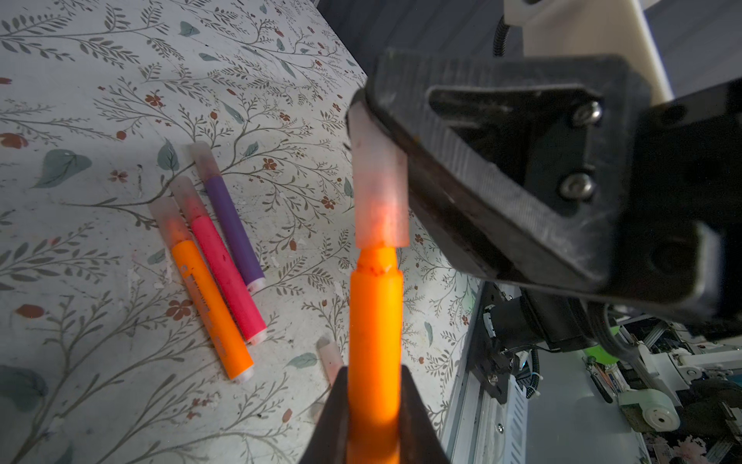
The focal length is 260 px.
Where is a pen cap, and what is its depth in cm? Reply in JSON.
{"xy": [163, 208], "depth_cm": 18.6}
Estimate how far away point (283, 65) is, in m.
0.395
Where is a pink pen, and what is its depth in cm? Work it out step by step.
Position in the image: (243, 308)
Edges: (177, 177), (260, 341)
Size in pixels = sqrt((260 - 177)^2 + (341 - 177)^2) = 184 px
Actual size ≈ 13.5 cm
Depth = focal length * actual size / size in pixels = 260 * 13.5 / 184 = 19.1 cm
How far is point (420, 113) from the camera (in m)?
0.064
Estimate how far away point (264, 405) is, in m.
0.177
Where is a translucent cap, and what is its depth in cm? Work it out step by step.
Position in the image: (380, 158)
Edges: (353, 176), (407, 172)
Size in pixels = sqrt((407 - 353)^2 + (176 - 172)^2) = 54 px
Actual size ≈ 1.5 cm
Depth = focal length * actual size / size in pixels = 260 * 1.5 / 54 = 7.2 cm
